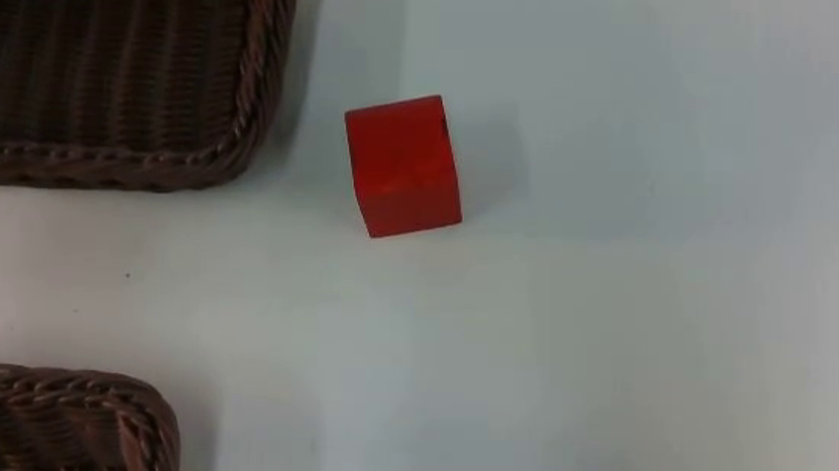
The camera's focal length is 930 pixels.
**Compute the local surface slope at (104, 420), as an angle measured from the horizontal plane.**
about 72 deg

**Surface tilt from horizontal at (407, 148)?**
about 1 deg

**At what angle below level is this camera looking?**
about 63 deg

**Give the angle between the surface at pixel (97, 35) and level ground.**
about 1 deg

